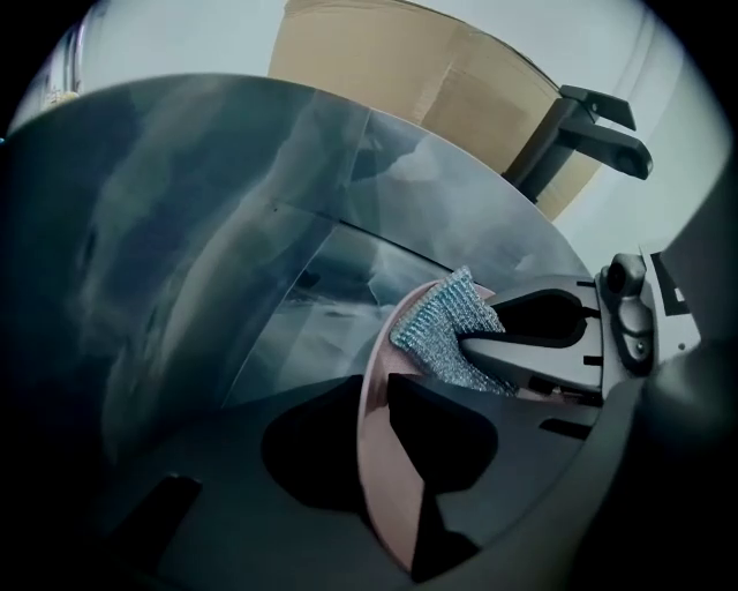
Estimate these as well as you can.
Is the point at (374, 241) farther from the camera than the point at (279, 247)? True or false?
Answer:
True.
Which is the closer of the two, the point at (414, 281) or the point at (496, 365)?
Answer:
The point at (496, 365).
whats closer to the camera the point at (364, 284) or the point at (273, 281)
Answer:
The point at (273, 281).
